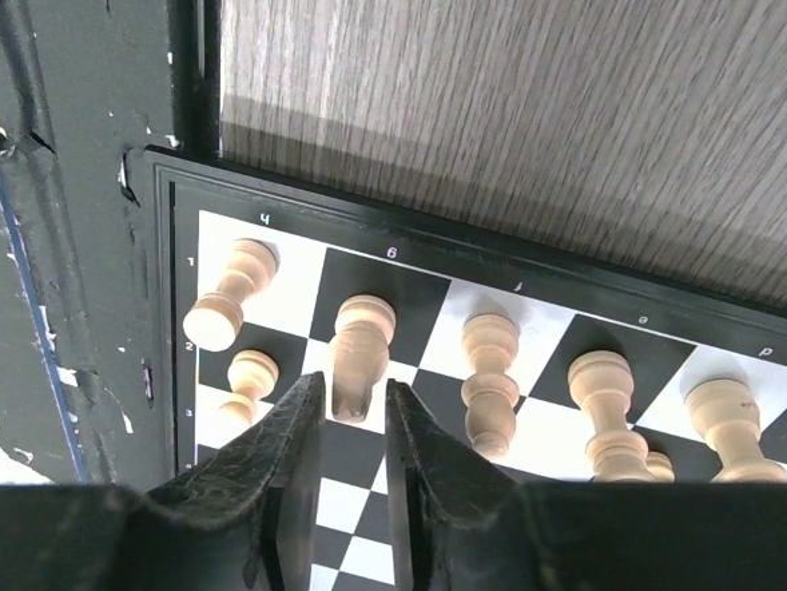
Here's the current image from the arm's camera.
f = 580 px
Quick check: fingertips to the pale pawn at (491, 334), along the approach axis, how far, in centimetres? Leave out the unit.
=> 1.8
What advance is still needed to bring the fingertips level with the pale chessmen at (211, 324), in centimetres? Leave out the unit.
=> 0.7
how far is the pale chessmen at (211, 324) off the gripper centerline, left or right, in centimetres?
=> left by 3.4
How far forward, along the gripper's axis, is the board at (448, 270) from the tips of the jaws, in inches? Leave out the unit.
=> 1.1
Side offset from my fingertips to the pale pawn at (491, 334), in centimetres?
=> right by 3.9
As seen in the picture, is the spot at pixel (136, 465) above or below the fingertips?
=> below
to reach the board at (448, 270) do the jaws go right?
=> yes
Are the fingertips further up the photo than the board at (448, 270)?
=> no
